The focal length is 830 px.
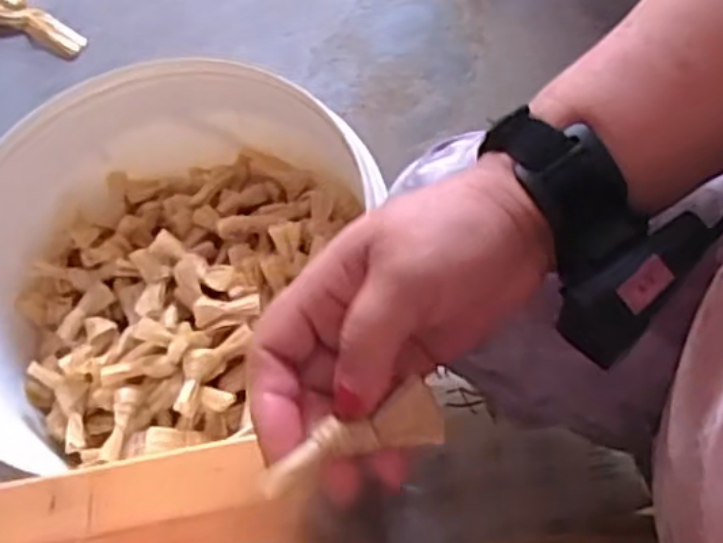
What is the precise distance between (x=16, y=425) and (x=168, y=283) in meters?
0.133

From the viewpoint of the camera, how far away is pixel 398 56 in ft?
3.272

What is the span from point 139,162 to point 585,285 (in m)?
0.452

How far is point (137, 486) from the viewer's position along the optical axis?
36.4 centimetres

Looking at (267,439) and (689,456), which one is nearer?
(267,439)

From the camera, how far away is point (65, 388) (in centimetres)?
60.8

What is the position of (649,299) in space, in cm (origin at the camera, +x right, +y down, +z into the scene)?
(11.4, 1.1, 32.3)

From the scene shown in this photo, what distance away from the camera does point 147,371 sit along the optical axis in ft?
1.938

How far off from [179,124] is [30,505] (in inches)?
13.96

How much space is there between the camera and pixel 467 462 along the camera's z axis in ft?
2.513

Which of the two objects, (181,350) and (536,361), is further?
(181,350)

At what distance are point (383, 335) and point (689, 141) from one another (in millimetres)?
151

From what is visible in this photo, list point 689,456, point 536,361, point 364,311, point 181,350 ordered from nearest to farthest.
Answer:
point 364,311, point 689,456, point 536,361, point 181,350

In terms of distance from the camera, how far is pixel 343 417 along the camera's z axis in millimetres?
321

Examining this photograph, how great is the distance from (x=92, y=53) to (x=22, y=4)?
0.123 metres

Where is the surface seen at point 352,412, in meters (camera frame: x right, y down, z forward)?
(-0.002, 0.051, 0.321)

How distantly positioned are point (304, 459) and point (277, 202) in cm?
37.4

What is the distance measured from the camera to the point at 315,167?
0.652 m

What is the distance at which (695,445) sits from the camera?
347mm

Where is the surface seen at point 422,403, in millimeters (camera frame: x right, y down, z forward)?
(24, 48, 318)

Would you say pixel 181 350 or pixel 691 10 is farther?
pixel 181 350

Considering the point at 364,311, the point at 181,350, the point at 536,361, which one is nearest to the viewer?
the point at 364,311

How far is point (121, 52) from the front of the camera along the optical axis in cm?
105.4
